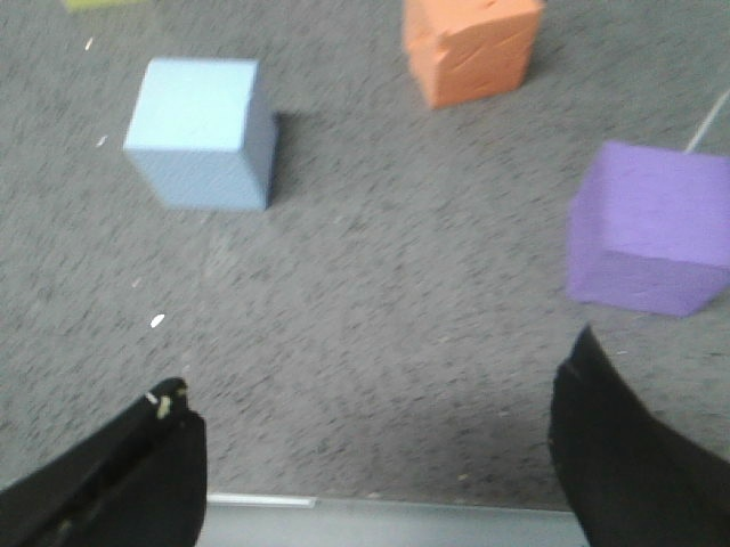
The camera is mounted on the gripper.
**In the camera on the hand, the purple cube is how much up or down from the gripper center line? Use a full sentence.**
Seen from the wrist camera, the purple cube sits off the gripper axis vertically, at 0.4 cm up.

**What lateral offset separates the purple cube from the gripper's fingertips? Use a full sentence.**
The lateral offset of the purple cube from the gripper fingertips is 12.4 cm to the right.

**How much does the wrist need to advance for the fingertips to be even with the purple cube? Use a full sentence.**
The along-axis distance from the fingertips to the purple cube works out to 14.5 cm.

